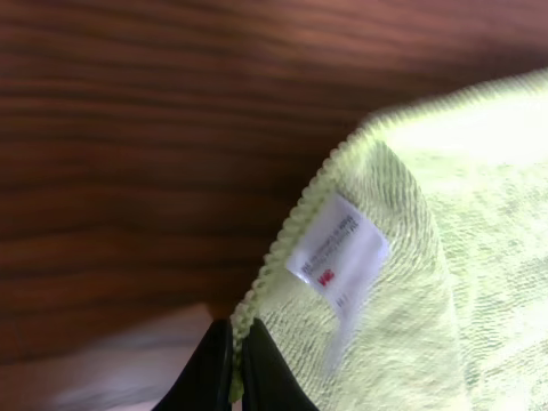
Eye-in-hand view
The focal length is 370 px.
**Question:** To have my jaws aim straight at the light green cloth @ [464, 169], which way in my camera view: up or down?
**Answer:** Up

**Question:** So is the tag left of the fingers, or right of them?
**Answer:** Right

**Question:** Question for the scene: gripper goes 20 centimeters ahead in its facing direction — is the light green cloth still beyond it? True or false?
**Answer:** False

